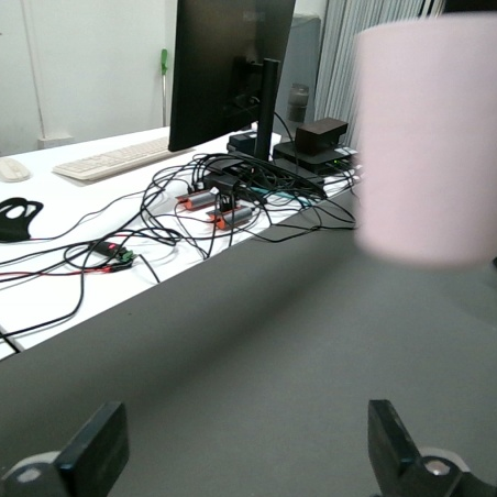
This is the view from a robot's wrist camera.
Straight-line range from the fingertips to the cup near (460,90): 14.8 cm.
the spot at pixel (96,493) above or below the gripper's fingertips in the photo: Below.
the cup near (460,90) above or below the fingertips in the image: Above.
